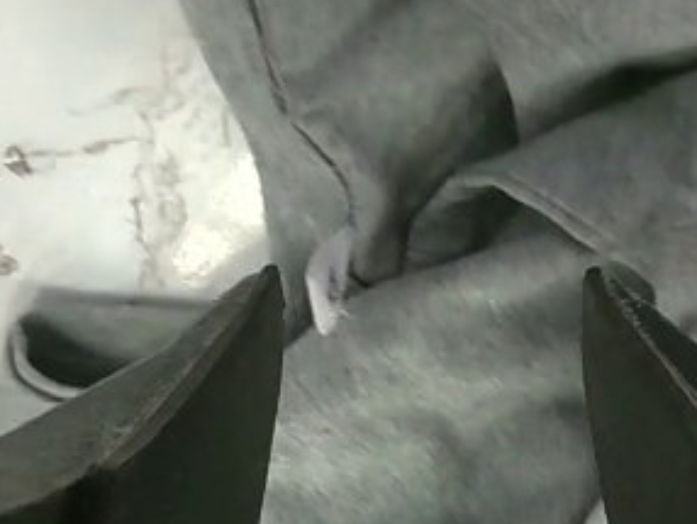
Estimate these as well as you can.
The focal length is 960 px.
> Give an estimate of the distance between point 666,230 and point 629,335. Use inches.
2.1 in
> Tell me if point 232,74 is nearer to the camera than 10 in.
Yes
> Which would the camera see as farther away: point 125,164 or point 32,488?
Point 125,164
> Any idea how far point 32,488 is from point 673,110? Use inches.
5.2 in
